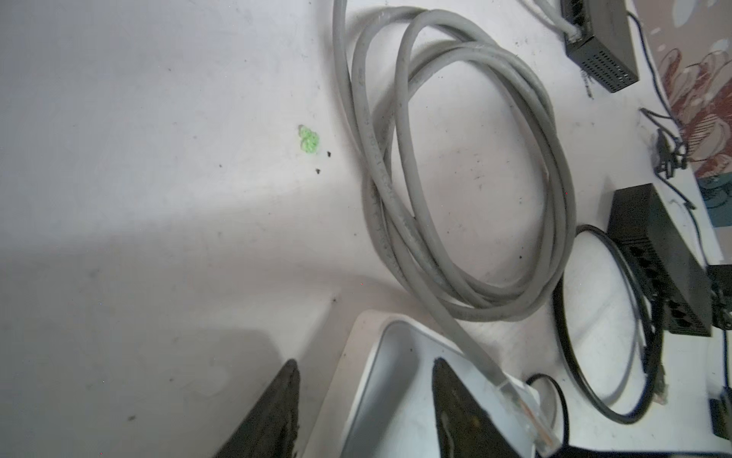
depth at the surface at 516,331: 16.5 cm.
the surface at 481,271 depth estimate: 15.9 cm.
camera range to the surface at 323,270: 11.5 cm.
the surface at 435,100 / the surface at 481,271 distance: 10.6 cm.
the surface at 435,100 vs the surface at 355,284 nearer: The surface at 355,284.
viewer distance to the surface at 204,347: 9.1 cm.
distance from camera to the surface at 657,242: 22.8 cm.
